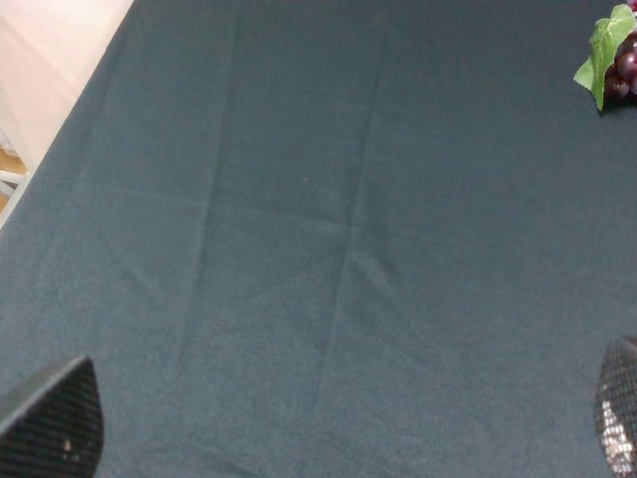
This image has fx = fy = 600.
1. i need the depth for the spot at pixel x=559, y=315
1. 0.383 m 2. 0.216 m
1
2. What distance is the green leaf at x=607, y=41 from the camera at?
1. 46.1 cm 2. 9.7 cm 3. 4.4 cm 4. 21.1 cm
1
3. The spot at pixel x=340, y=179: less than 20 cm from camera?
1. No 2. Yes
1
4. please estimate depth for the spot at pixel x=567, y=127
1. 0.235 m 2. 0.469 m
2
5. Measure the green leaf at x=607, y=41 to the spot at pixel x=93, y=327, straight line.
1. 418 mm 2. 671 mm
1
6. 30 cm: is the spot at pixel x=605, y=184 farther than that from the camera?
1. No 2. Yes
2
